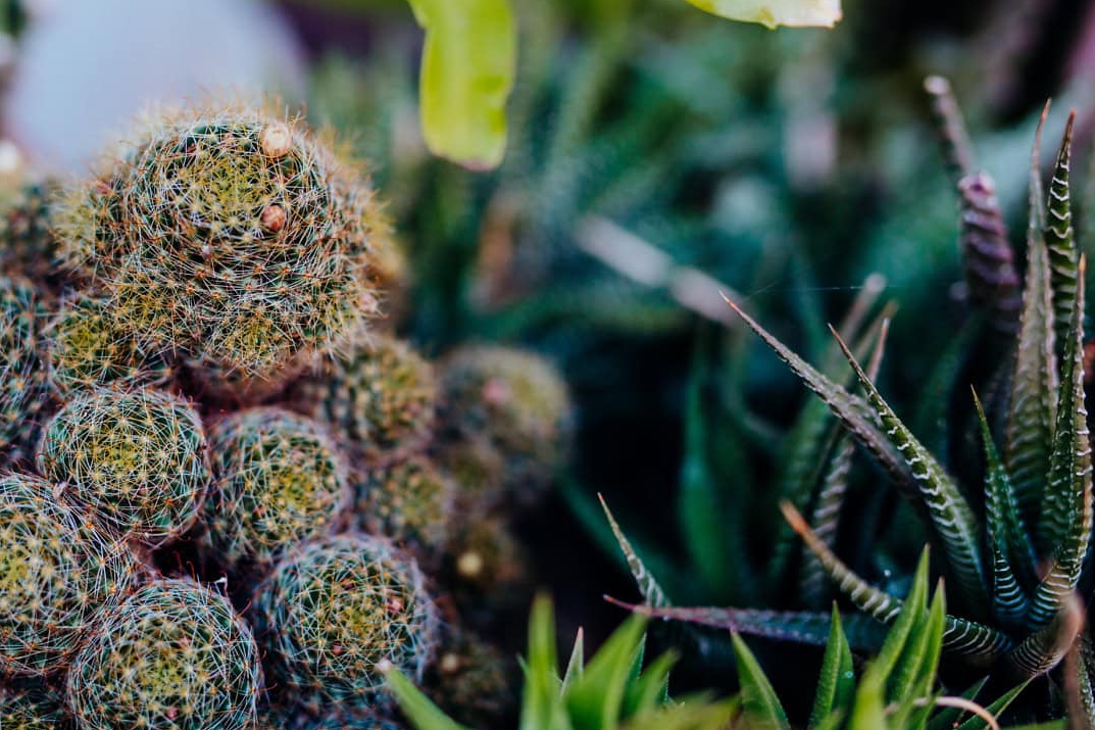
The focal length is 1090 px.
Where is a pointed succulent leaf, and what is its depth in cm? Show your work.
Position in the image: (1033, 360)
Endpoints: (1030, 517), (1044, 111)
Size in the image = √((1044 − 1030)² + (517 − 111)²) = 406 px
Physical size ≈ 5.7 cm
Depth = focal length × physical size / size in the image = 1090 × 5.7 / 406 = 15.3 cm
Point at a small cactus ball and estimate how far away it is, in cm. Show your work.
Position in the image: (229, 237)
Endpoints: (95, 180), (371, 300)
Size in the image = √((371 − 95)² + (300 − 180)²) = 301 px
Physical size ≈ 4.0 cm
Depth = focal length × physical size / size in the image = 1090 × 4.0 / 301 = 14.5 cm
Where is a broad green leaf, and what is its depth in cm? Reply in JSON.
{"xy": [761, 698], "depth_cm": 13.7}
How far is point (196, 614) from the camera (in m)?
0.141
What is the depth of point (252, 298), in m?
0.145
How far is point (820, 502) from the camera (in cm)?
16.0
